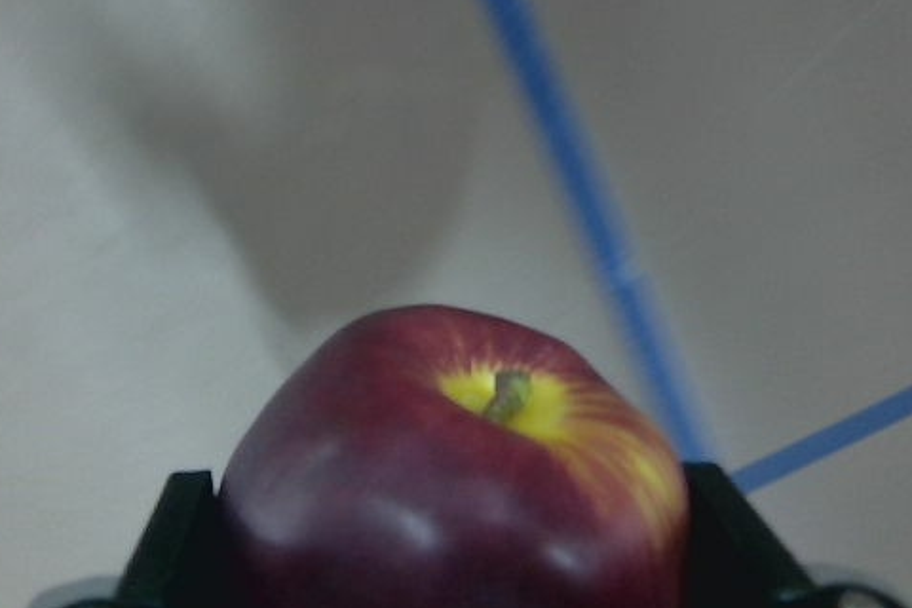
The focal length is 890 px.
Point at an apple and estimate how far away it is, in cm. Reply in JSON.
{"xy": [449, 477], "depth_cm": 13.0}
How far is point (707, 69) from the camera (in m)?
0.232
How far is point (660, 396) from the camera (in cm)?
26.5
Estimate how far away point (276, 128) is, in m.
0.229
